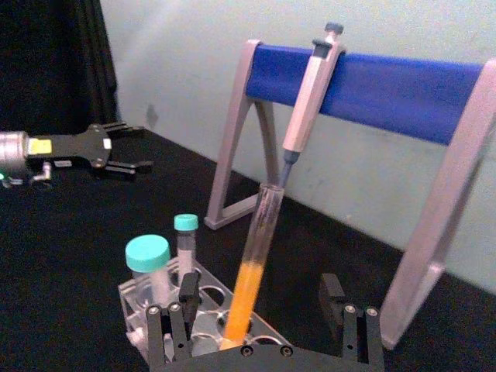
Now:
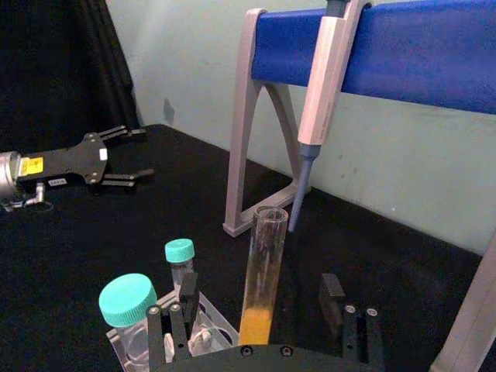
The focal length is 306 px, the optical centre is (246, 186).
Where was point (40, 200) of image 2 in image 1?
[47, 177]
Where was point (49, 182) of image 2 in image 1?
[56, 163]
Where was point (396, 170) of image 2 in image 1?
[354, 184]
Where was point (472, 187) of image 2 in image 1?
[409, 200]
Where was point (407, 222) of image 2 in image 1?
[359, 228]
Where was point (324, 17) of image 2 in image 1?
[312, 56]
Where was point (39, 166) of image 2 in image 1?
[47, 147]
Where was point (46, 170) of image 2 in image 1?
[55, 151]
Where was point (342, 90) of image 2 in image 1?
[320, 112]
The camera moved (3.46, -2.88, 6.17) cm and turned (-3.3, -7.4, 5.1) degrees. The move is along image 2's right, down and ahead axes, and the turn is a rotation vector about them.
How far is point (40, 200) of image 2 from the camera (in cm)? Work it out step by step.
Match in image 1: (47, 177)
Lens distortion: small
With the camera's turn undone = (47, 177) rotated by (3.3, 7.4, -5.1) degrees = (98, 175)
Parallax in x = 98 - 40 = 58 px
Pixels from centre = 98 - 246 = -148 px
Depth = (focal length * move right - pixels from centre * move ahead) / parallax = (306 * 3.46 - (-148) * 6.17) / 58 = (1058.76 - (-913.16)) / 58 = 1971.92 / 58 = 34.0 cm
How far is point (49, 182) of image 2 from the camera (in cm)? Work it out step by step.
Match in image 1: (56, 163)
Lens distortion: small
With the camera's turn undone = (56, 163) rotated by (3.3, 7.4, -5.1) degrees = (104, 162)
Parallax in x = 104 - 49 = 55 px
Pixels from centre = 104 - 246 = -142 px
Depth = (focal length * move right - pixels from centre * move ahead) / parallax = (306 * 3.46 - (-142) * 6.17) / 55 = (1058.76 - (-876.14)) / 55 = 1934.9 / 55 = 35.2 cm
